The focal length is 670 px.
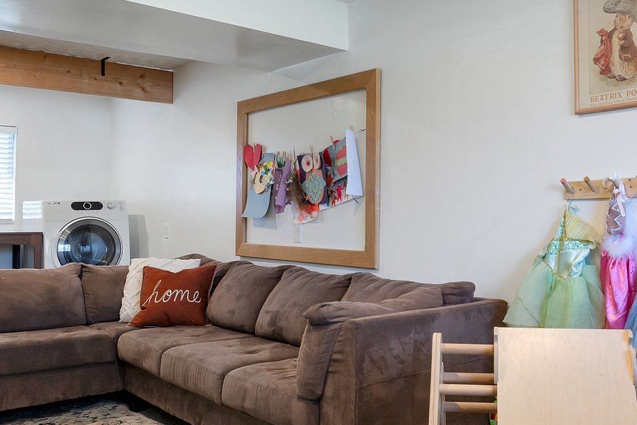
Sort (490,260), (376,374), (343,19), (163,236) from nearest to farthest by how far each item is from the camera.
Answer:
1. (376,374)
2. (490,260)
3. (343,19)
4. (163,236)

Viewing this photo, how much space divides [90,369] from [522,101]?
292 centimetres

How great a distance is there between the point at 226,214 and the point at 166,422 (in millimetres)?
1764

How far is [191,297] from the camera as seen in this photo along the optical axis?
14.6 ft

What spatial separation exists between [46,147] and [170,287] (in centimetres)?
280

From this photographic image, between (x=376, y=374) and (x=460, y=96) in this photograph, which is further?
(x=460, y=96)

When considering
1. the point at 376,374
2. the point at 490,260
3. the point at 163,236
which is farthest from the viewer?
the point at 163,236

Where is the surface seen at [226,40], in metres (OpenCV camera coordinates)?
(-0.50, -0.99, 3.93)

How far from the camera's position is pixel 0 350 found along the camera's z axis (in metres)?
3.89

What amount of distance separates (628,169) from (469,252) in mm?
947

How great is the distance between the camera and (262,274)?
422 centimetres

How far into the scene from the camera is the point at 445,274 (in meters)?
3.37

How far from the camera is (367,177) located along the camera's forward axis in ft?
12.5

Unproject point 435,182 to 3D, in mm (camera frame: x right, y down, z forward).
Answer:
(622, -159, 3425)

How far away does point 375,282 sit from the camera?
3490mm

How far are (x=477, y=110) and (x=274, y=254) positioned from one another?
1.90 m

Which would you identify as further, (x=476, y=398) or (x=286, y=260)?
(x=286, y=260)

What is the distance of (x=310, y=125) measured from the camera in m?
4.35

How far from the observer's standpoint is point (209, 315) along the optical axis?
4443mm

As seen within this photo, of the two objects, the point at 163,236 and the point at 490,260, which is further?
the point at 163,236

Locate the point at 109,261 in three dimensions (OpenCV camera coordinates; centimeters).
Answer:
(-174, 41, 609)

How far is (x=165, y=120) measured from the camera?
6185 millimetres

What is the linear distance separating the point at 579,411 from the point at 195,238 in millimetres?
4294
